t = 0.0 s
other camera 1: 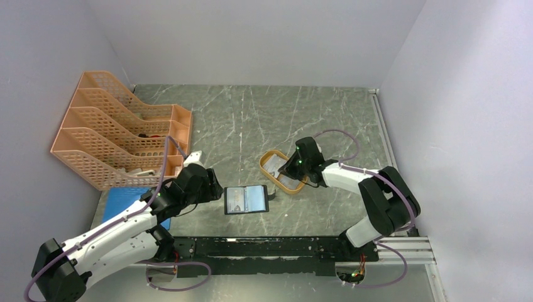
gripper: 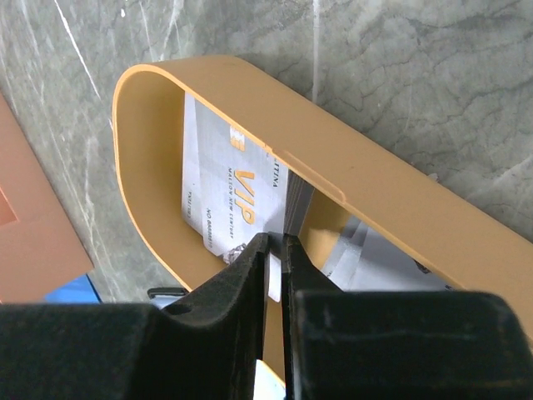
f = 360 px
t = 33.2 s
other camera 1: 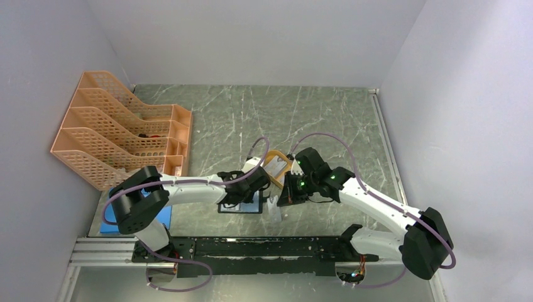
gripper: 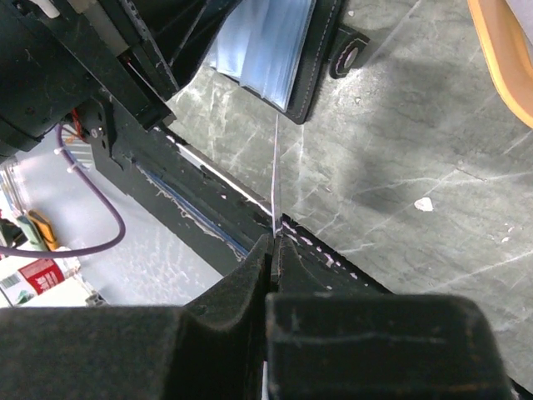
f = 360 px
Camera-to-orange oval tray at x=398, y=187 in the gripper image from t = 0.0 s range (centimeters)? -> 10.0 cm
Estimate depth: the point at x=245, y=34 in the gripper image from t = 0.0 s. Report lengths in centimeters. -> 14.8 cm
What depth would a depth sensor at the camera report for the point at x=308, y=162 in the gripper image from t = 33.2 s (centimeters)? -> 24.0 cm
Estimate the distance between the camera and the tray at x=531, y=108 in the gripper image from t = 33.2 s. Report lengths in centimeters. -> 11.5 cm
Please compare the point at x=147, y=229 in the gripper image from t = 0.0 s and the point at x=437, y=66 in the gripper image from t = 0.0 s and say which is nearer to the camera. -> the point at x=437, y=66 in the gripper image from t = 0.0 s
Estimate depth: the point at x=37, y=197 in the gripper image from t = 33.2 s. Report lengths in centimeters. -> 74.1 cm
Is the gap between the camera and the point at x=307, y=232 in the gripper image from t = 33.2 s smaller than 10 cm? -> no
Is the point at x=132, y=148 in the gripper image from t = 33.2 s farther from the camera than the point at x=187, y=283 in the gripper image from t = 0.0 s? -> yes
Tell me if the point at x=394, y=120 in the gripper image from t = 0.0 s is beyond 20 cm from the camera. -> no
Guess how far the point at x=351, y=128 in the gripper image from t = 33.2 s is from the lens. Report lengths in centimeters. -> 20.8 cm
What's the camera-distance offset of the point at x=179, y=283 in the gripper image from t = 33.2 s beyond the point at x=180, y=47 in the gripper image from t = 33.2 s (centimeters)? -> 28.6 cm
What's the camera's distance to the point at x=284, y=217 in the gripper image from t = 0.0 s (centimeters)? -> 13.7 cm
